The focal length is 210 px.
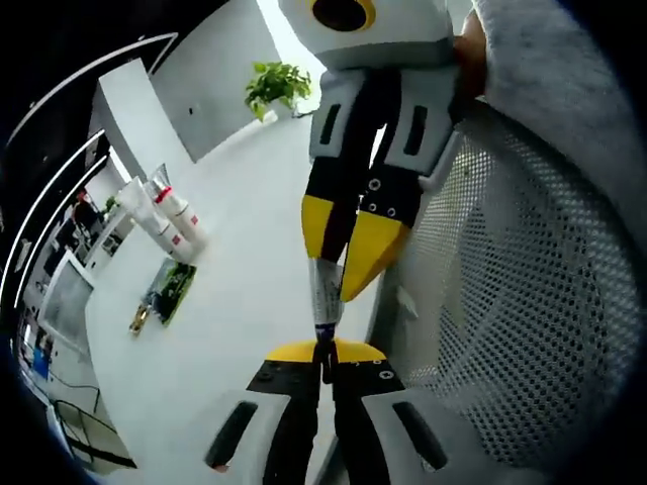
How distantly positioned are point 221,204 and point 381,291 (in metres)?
0.418

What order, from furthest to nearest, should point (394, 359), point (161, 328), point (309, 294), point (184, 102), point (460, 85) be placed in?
1. point (184, 102)
2. point (161, 328)
3. point (309, 294)
4. point (394, 359)
5. point (460, 85)

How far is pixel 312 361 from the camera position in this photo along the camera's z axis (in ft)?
0.272

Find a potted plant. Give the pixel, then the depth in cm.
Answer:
(275, 86), 85.7 cm

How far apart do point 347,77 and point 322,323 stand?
0.442ft

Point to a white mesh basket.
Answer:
[526, 303]

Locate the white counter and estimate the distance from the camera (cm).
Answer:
(243, 303), 24.0 cm

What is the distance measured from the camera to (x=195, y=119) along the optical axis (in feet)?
7.847

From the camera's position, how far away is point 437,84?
68 millimetres

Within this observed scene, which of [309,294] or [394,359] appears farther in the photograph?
[309,294]

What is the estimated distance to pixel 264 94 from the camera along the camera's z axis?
879mm

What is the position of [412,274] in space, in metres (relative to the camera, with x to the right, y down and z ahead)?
(0.086, 0.032, 0.203)

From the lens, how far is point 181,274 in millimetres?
313

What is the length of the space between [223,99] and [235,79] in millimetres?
344

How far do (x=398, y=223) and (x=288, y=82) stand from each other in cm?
114.2

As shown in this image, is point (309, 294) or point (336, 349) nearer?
point (336, 349)

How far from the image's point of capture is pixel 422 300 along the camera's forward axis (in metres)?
0.181

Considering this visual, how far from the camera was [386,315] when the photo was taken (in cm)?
18.3

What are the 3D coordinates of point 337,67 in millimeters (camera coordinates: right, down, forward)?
(5, -102, 94)

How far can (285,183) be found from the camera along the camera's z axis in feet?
1.372

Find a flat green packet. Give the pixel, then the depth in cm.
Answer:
(174, 291), 29.1 cm
